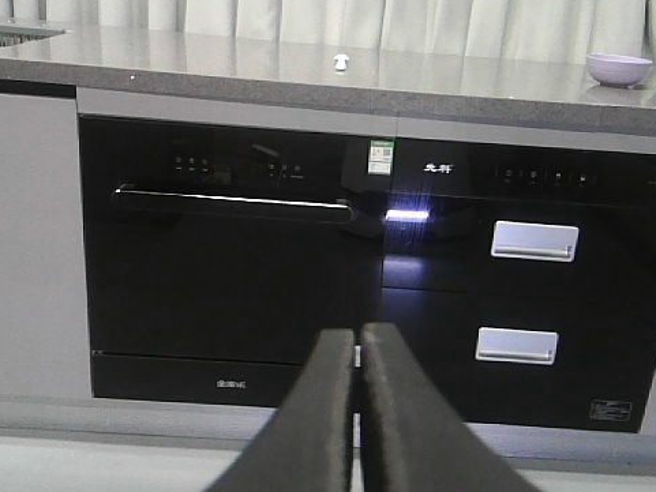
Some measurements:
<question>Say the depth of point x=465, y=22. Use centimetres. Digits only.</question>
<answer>167.6</answer>
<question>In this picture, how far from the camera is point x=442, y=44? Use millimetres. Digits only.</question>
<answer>1700</answer>
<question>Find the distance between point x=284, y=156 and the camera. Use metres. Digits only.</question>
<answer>1.203</answer>
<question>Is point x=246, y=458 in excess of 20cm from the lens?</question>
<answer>No</answer>
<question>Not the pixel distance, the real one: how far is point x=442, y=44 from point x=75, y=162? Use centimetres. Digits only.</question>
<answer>94.2</answer>
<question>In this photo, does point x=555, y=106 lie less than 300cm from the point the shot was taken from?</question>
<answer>Yes</answer>
